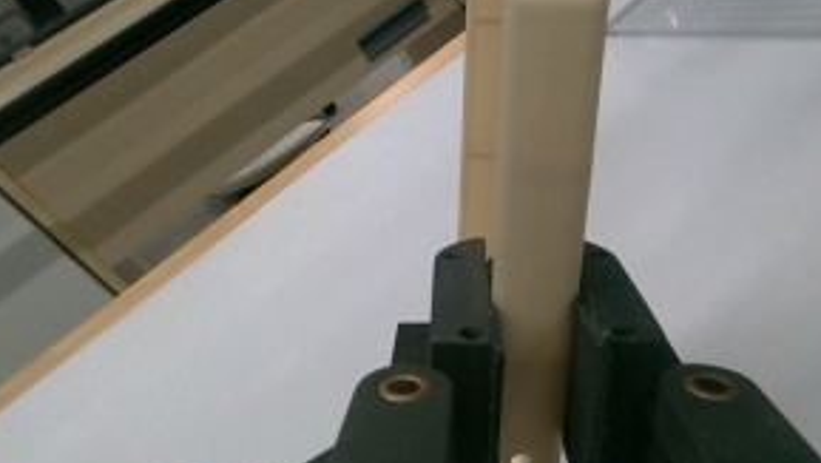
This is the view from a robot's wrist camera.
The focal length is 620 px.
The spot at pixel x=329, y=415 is 0 cm above the work surface.
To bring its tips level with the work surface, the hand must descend 9 cm.
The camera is 17 cm above the work surface.
